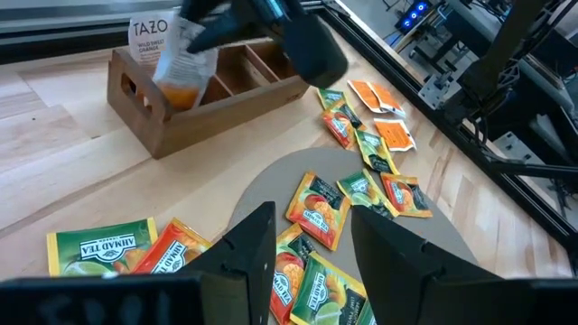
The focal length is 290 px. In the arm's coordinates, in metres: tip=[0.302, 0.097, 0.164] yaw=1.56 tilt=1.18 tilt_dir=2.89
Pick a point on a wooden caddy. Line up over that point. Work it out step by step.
Wooden caddy: at (161, 123)
Spot straight below the gripper: (196, 324)
Offset right in the picture ≈ -0.073 m
Offset up in the picture ≈ 0.125 m
Picture right, in the arm's axes = (cos(yaw), sin(yaw)) = (cos(1.56), sin(1.56)) = (0.011, 1.000)
Picture up, in the arm's axes = (-sin(yaw), cos(yaw)) = (-1.000, 0.011)
Move = offset right × picture right + offset up × picture up = -0.073 × (0.011, 1.000) + 0.125 × (-1.000, 0.011) = (-0.126, -0.072) m
Goal = tip + move = (0.302, 0.097) + (-0.126, -0.072) = (0.176, 0.025) m
Length of the move = √((-0.126)² + (-0.072)²) = 0.145 m
Lined up to begin with (within 0.02 m)? 0.145 ≥ 0.02, so no
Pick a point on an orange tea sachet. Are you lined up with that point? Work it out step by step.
Orange tea sachet: at (320, 206)
Spot straight below the gripper: (196, 324)
Offset right in the picture ≈ 0.104 m
Offset up in the picture ≈ 0.128 m
Picture right, in the arm's axes = (cos(yaw), sin(yaw)) = (cos(1.56), sin(1.56)) = (0.011, 1.000)
Picture up, in the arm's axes = (-sin(yaw), cos(yaw)) = (-1.000, 0.011)
Move = offset right × picture right + offset up × picture up = 0.104 × (0.011, 1.000) + 0.128 × (-1.000, 0.011) = (-0.127, 0.105) m
Goal = tip + move = (0.302, 0.097) + (-0.127, 0.105) = (0.175, 0.202) m
Length of the move = √((-0.127)² + 0.105²) = 0.165 m
Lined up (within 0.02 m)? 0.165 ≥ 0.02, so no
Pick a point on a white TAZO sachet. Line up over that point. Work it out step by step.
White TAZO sachet: at (149, 23)
Spot straight below the gripper: (196, 324)
Offset right in the picture ≈ -0.110 m
Offset up in the picture ≈ 0.187 m
Picture right, in the arm's axes = (cos(yaw), sin(yaw)) = (cos(1.56), sin(1.56)) = (0.011, 1.000)
Picture up, in the arm's axes = (-sin(yaw), cos(yaw)) = (-1.000, 0.011)
Move = offset right × picture right + offset up × picture up = -0.110 × (0.011, 1.000) + 0.187 × (-1.000, 0.011) = (-0.188, -0.108) m
Goal = tip + move = (0.302, 0.097) + (-0.188, -0.108) = (0.114, -0.011) m
Length of the move = √((-0.188)² + (-0.108)²) = 0.217 m
Lined up to begin with (within 0.02 m)? 0.217 ≥ 0.02, so no
